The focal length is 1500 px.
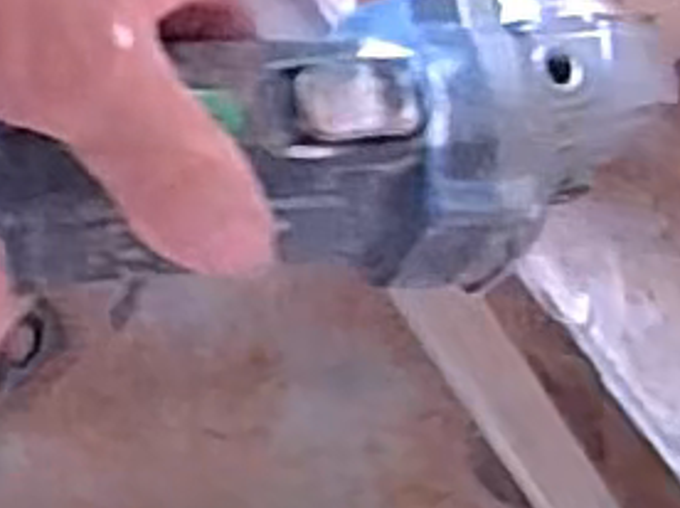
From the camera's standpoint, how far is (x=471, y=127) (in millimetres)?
353

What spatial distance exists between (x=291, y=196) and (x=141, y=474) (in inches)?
34.56

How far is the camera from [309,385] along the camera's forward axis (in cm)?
119.0

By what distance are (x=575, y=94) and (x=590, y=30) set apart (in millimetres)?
22

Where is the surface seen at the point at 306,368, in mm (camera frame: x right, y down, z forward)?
(-26, 91, 1191)

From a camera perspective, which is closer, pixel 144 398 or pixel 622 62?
pixel 622 62

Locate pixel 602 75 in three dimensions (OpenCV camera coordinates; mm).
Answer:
(66, -45, 378)

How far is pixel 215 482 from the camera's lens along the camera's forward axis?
3.923 ft

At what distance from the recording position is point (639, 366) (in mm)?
509

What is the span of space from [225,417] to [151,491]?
83mm

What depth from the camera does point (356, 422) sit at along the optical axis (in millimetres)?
1188

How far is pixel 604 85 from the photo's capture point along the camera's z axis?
37.7 cm

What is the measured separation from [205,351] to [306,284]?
0.099 metres

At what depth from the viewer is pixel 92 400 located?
47.11 inches

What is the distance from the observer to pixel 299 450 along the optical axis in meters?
1.192

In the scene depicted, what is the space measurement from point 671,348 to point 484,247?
6.34 inches

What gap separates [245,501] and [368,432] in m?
0.112

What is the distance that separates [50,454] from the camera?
1195mm

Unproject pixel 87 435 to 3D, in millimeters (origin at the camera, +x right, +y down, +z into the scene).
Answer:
(-199, 143, 1196)
